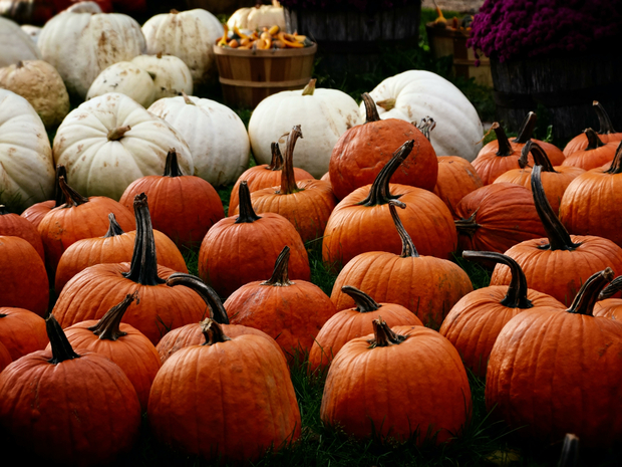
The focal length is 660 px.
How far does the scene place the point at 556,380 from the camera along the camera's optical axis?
193cm

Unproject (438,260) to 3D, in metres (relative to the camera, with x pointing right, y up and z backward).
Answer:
(0.53, -0.11, -2.72)

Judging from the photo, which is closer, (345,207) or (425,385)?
(425,385)

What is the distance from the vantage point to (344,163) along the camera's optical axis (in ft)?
12.0

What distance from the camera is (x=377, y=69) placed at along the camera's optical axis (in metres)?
7.35

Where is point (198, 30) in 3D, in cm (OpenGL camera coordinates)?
(-134, 241, -788)

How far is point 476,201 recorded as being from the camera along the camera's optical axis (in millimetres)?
3535

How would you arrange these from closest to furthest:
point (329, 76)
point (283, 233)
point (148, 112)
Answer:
point (283, 233) → point (148, 112) → point (329, 76)

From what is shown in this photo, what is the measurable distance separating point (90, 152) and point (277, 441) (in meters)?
3.05

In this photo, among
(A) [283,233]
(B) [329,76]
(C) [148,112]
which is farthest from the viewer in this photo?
(B) [329,76]

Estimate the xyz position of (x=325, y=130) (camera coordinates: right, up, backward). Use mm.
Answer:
(111, 789, -5051)

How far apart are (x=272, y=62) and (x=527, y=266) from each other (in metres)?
4.82

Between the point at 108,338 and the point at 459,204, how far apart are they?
7.14 ft

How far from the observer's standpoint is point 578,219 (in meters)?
3.27

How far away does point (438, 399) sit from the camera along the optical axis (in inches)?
77.2

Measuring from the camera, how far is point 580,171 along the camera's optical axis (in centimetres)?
375

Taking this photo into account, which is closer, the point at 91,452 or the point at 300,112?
the point at 91,452

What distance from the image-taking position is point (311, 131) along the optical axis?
5.05 m

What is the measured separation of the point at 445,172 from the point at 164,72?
13.0 feet

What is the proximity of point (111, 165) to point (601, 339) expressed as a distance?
11.0ft

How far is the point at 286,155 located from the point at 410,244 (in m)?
1.10

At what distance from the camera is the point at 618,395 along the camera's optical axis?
188cm

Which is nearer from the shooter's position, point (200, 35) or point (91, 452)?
point (91, 452)
